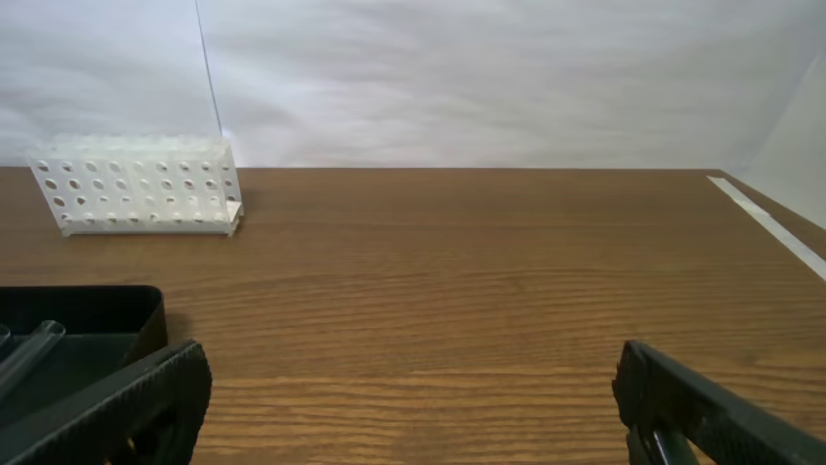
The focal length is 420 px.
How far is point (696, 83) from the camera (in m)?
0.608
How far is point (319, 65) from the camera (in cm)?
55.1
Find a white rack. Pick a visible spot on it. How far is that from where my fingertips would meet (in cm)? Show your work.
Where the fingertips would meet: at (415, 362), depth ≈ 9.8 cm
White rack: at (147, 185), depth ≈ 42.6 cm
Ahead = object depth - fingertip depth = 42.6 - 9.8 = 32.8 cm
Right of the fingertips ≈ -27.1 cm
Down from the fingertips ≈ -8.1 cm
Straight-line distance = √(ahead² + right² + down²) = √(32.8² + (-27.1)² + (-8.1)²) = 43.3 cm
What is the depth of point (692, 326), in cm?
37.0
